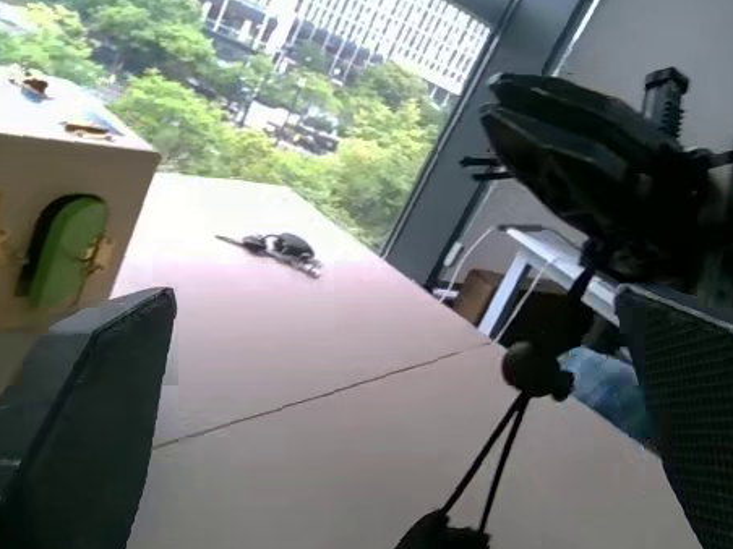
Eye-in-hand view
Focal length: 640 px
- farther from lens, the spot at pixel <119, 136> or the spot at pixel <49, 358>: the spot at pixel <119, 136>
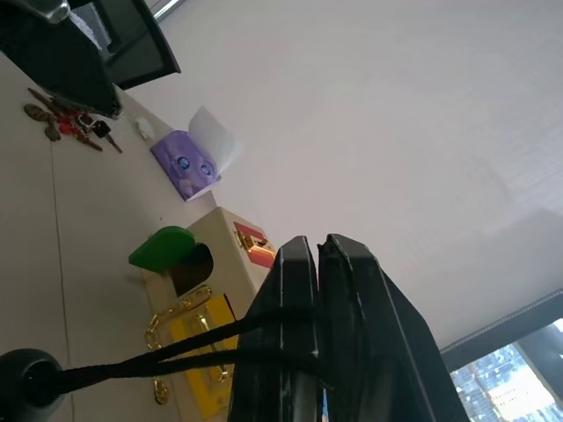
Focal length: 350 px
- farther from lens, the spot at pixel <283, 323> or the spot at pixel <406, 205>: the spot at pixel <406, 205>
